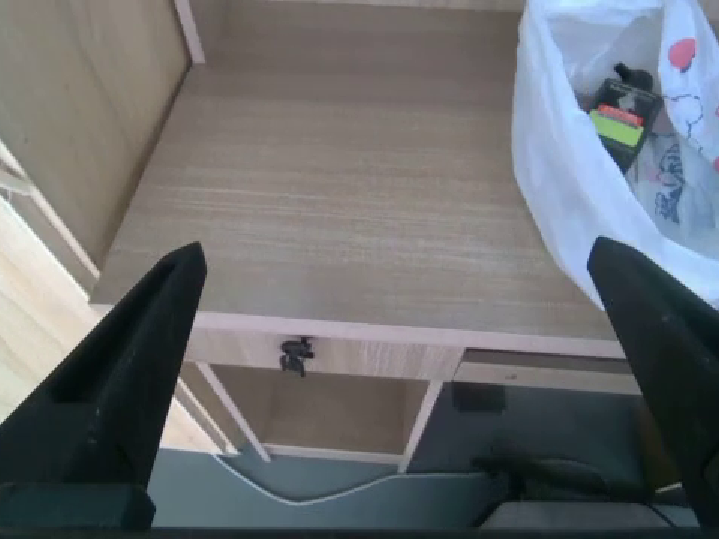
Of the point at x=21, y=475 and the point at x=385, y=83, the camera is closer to the point at x=21, y=475.
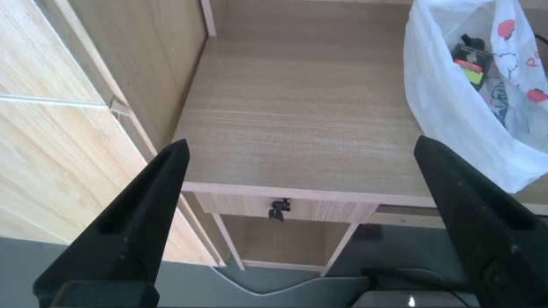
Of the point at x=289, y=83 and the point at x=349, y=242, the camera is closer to the point at x=289, y=83.
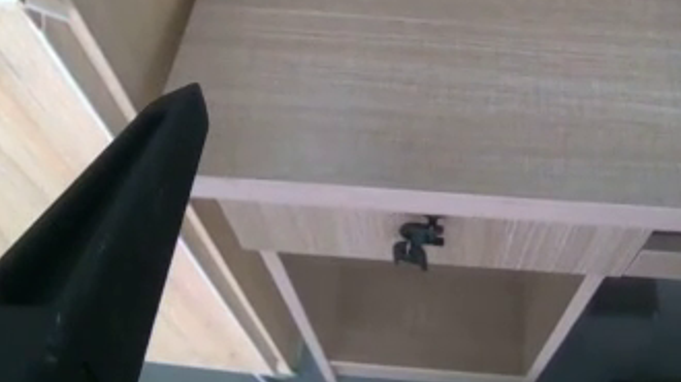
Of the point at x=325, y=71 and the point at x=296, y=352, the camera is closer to the point at x=325, y=71.
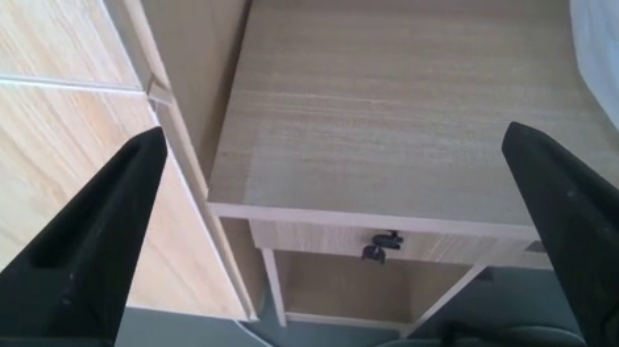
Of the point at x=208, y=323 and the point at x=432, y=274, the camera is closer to the point at x=432, y=274.
